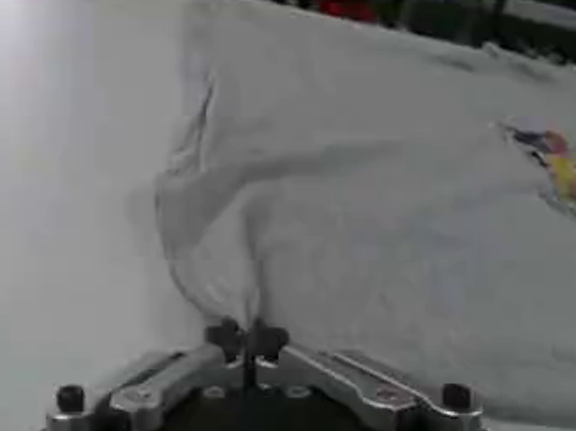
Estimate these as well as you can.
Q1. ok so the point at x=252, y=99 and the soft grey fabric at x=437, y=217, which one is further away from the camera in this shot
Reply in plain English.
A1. Farther: the point at x=252, y=99

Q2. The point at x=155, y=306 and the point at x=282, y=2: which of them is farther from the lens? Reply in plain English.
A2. It would be the point at x=282, y=2.

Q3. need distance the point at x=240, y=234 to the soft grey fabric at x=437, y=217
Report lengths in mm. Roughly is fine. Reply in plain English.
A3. Close to 132 mm.

